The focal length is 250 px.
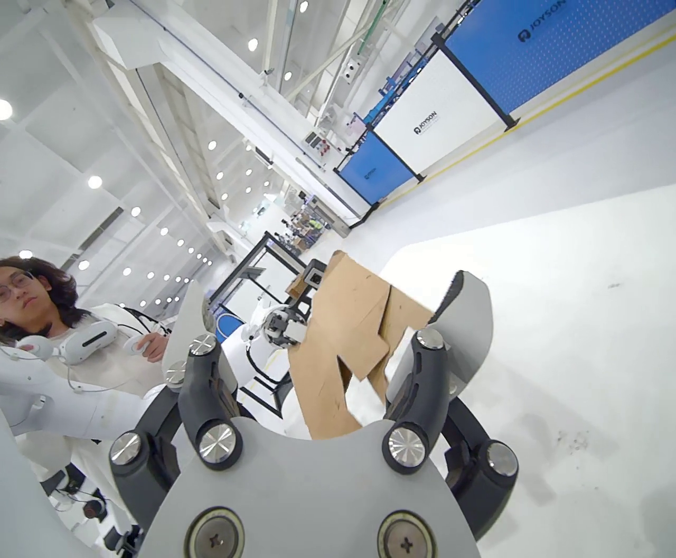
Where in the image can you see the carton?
(347,338)

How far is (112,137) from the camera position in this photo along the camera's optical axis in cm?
338.9

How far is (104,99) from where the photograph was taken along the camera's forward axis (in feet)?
9.798

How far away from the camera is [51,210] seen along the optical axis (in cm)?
323.6

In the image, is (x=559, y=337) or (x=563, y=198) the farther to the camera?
(x=563, y=198)

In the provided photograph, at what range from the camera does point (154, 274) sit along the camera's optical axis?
18.791 feet

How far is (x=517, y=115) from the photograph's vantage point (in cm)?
234.5

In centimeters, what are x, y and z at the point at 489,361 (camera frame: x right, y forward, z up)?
(20.7, 30.8, -12.0)

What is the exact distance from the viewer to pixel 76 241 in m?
3.834

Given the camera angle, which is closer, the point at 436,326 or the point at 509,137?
the point at 436,326

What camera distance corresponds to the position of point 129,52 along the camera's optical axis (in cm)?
231.1

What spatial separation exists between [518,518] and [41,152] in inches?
179.00

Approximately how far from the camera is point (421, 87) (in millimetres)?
2638

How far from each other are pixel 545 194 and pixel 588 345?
5.520 ft

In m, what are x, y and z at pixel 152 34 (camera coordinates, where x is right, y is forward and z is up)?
(-1.699, 2.385, 2.301)

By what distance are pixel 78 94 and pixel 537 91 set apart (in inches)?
184.73

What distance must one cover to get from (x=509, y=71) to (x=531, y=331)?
2.817 m

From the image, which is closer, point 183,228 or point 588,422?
point 588,422
